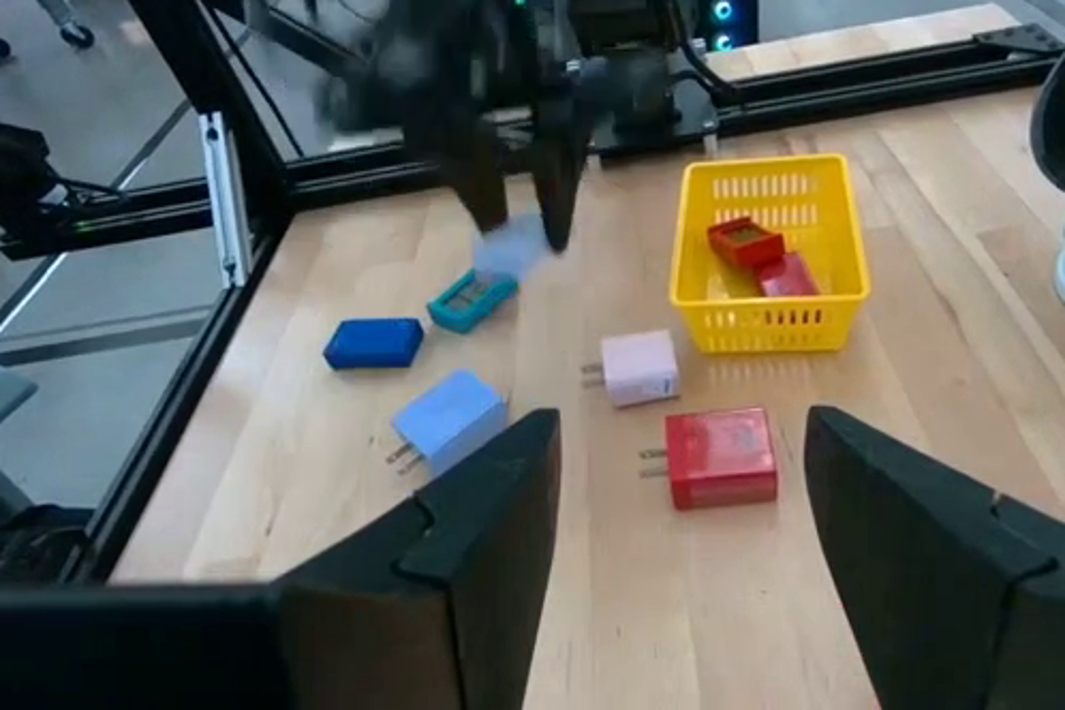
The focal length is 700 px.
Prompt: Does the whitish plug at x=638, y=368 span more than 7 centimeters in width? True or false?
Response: False

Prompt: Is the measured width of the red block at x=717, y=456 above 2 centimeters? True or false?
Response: True

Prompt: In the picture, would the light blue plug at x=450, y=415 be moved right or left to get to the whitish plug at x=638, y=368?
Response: right

